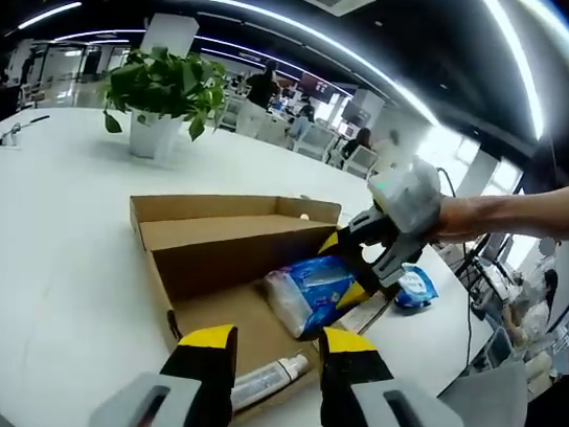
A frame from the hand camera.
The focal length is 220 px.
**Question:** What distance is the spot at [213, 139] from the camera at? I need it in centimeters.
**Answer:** 82.0 cm

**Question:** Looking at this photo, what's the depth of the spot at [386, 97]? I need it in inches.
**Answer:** 186.0 in

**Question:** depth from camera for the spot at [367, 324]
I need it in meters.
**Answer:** 0.222 m

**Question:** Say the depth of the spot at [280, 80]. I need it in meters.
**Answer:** 5.251 m

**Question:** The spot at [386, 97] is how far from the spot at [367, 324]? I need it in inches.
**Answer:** 238.6 in

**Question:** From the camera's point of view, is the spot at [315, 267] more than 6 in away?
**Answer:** yes

